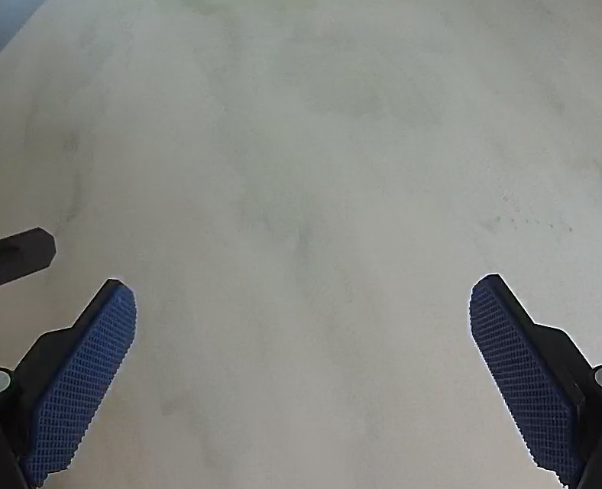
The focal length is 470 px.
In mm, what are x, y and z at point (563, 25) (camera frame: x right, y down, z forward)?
(238, -185, 337)

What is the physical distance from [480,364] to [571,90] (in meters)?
0.222

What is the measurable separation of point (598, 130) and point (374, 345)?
0.222 meters

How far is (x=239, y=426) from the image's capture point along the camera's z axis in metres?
0.272

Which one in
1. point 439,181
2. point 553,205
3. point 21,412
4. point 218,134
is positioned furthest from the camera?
point 218,134

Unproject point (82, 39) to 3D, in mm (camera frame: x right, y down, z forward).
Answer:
(-313, -279, 565)

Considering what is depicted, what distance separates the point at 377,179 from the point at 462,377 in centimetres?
14.9

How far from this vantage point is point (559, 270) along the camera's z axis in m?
0.255

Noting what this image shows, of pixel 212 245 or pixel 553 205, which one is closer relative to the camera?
pixel 553 205

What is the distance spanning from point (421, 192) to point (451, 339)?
0.342 ft

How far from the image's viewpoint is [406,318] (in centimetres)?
27.4

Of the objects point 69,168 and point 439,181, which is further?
point 69,168

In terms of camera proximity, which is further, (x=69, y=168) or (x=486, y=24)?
(x=69, y=168)

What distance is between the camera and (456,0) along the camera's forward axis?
0.387 m

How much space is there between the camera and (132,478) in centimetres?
27.1

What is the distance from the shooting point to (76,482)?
27.8 cm

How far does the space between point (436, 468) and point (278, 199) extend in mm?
213

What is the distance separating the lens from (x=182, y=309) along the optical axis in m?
0.320

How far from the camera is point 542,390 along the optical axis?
8.2cm

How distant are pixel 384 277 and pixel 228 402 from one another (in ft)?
0.411

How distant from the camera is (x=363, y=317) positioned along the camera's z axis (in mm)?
283

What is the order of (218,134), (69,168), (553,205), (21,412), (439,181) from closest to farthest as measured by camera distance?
(21,412), (553,205), (439,181), (218,134), (69,168)

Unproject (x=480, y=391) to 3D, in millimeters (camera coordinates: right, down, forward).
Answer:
(99, 86, 241)
